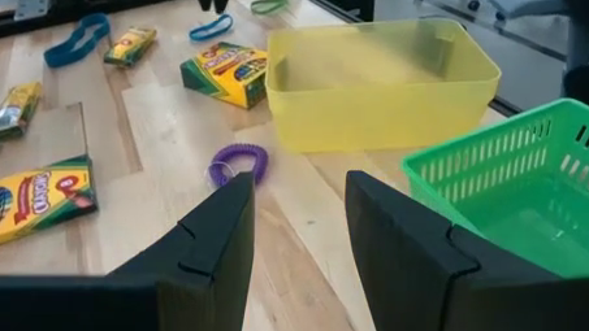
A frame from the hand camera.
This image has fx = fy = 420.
Operator: How far is the green basket from me, looking through this camera? Answer in a sentence.
Robot: It's roughly 31.4 cm from the lens.
Operator: Would you mind estimating how wide the smooth translucent yellow plastic bin is? Tell me briefly.
Robot: Looks like 18.3 cm.
